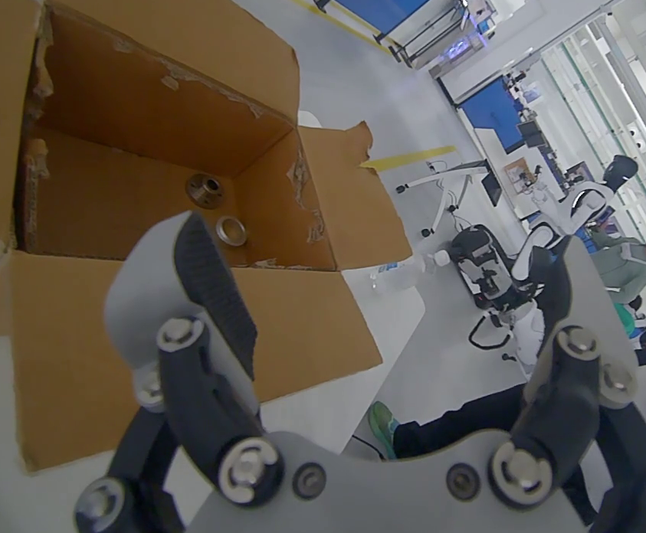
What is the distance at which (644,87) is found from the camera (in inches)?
161.68

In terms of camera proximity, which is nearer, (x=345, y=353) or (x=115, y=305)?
(x=115, y=305)

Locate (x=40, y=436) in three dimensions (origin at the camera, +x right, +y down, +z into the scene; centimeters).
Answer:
(-14.2, 8.5, 20.5)

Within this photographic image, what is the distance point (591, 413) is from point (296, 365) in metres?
0.299

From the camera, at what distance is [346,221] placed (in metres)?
0.520

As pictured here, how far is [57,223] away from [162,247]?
0.397m

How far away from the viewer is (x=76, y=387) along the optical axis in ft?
0.746

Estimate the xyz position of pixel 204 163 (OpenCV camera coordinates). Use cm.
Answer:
(-17.4, -15.2, 55.1)

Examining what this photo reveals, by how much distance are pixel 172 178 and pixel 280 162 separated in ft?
0.495

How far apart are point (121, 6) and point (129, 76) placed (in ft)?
0.218

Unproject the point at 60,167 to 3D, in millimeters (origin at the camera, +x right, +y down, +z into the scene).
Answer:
(-293, -111, 430)

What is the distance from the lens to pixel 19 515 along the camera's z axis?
1.028 ft

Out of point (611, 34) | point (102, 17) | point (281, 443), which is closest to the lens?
point (281, 443)

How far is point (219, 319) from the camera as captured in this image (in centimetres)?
9.5

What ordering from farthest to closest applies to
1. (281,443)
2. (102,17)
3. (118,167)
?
(118,167) > (102,17) > (281,443)

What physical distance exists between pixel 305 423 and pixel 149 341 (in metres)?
0.516

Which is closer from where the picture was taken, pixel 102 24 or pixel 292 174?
pixel 102 24

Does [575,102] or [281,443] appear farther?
[575,102]

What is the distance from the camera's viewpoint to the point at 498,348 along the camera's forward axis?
3036 millimetres

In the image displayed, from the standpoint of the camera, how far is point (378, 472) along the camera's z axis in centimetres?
6.1

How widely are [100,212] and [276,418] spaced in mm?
342

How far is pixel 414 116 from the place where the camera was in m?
3.966

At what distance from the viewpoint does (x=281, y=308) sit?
367mm
